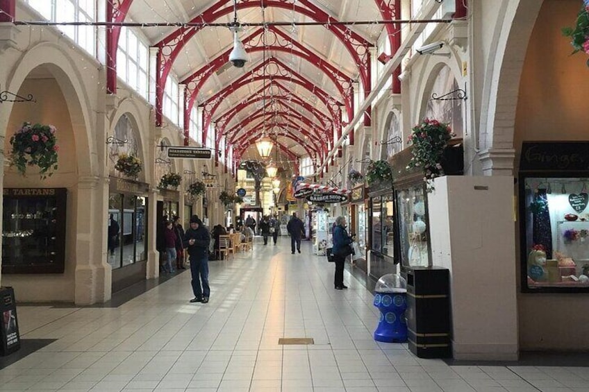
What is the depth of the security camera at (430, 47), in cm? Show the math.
Edges: (417, 52), (444, 43)
Actual size ≈ 38.1 cm
Apparent size = √((444 − 417)² + (52 − 43)²) = 28 px
Focal length ≈ 510 px
Distance from the camera = focal length × actual size ÷ apparent size = 510 × 38.1 ÷ 28 = 694.0 cm
